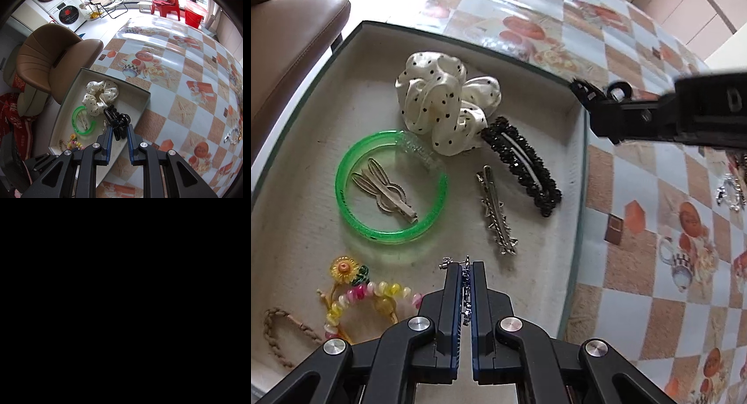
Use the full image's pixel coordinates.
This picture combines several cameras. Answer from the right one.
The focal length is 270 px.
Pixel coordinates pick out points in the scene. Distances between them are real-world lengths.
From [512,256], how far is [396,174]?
100 mm

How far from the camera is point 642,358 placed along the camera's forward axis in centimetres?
20.3

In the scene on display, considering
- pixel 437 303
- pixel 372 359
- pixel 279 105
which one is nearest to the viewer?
pixel 372 359

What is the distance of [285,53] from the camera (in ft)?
0.99

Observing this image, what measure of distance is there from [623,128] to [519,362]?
0.363 feet

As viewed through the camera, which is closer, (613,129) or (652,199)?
(613,129)

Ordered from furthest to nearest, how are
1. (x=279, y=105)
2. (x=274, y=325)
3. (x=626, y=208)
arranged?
(x=279, y=105) → (x=626, y=208) → (x=274, y=325)

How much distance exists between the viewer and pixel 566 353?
0.07 metres

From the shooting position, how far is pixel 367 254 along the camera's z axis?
0.519 ft

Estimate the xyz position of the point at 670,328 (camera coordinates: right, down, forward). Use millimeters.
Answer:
(185, 131, 221)

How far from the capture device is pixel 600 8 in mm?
347

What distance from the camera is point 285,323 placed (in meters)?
0.12

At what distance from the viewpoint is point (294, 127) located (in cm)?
14.1

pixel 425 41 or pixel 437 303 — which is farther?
pixel 425 41

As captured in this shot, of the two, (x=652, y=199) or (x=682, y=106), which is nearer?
(x=682, y=106)

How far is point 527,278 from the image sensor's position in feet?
0.62

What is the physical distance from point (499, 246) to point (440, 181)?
60mm

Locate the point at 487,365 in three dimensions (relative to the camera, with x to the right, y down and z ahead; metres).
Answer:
(-0.002, 0.043, 0.063)

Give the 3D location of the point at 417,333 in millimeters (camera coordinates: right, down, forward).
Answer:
(-22, 38, 68)

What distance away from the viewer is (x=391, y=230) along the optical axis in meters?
0.17

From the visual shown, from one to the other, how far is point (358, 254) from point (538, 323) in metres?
0.13

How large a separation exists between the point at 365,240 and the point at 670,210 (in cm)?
29.7

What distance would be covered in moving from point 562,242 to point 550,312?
50mm
